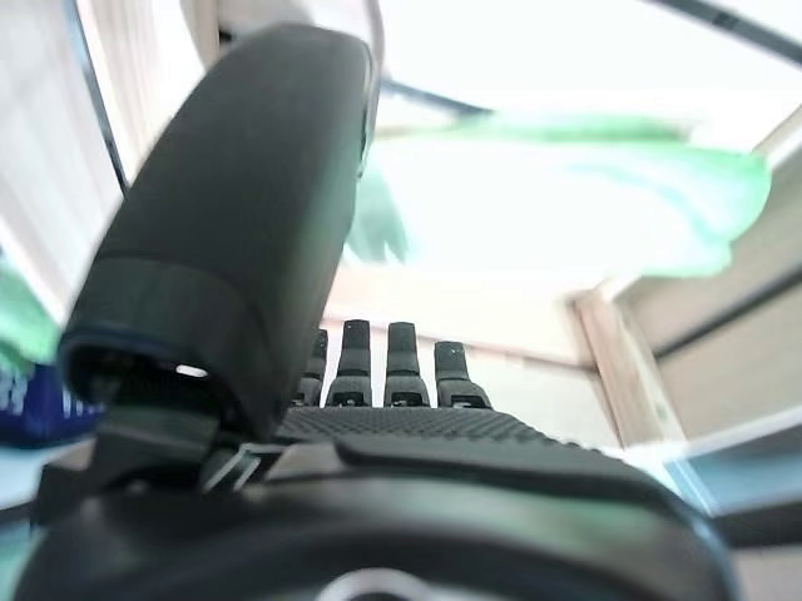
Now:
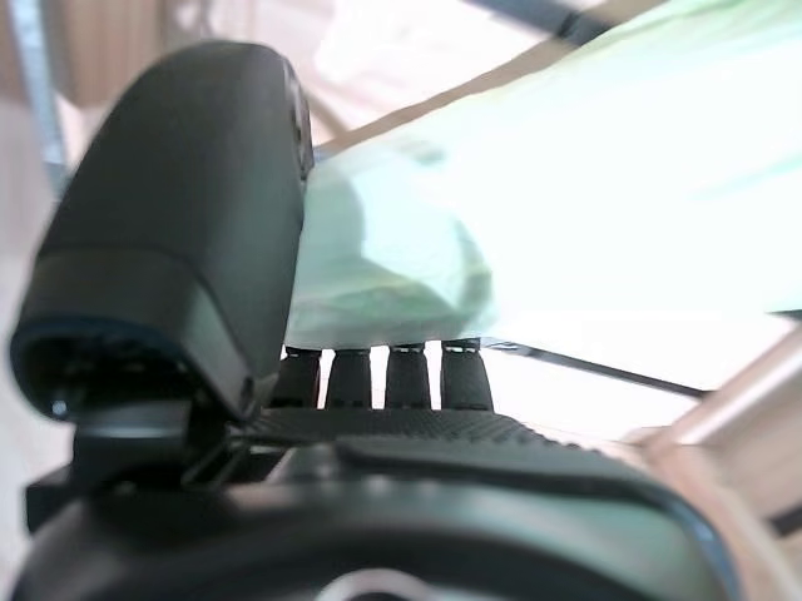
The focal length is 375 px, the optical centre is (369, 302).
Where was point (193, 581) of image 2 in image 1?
on the gripper
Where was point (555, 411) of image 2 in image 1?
[492, 275]
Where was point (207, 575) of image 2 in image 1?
on the gripper
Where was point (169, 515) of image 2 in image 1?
on the gripper
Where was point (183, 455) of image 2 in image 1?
on the gripper
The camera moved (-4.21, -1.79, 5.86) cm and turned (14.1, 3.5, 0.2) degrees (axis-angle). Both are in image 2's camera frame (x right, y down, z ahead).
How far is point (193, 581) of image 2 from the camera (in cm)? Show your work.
In image 1: it moves with the camera, so can't triangulate
Depth by eye ~ 3.9 cm
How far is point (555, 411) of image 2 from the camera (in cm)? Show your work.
In image 1: (492, 275)
Lens distortion: small
Without the rotation = (492, 275) rotated by (-14.1, -3.5, -0.2) degrees = (468, 367)
Disparity in x = 468 - 555 = -87 px
Pixels from centre = 468 - 369 = 99 px
Depth = (focal length * move right - pixels from centre * move ahead) / disparity = (375 * (-4.21) - 99 * 5.86) / (-87) = (-1578.75 - 580.14) / (-87) = -2158.89 / (-87) = 24.8 cm
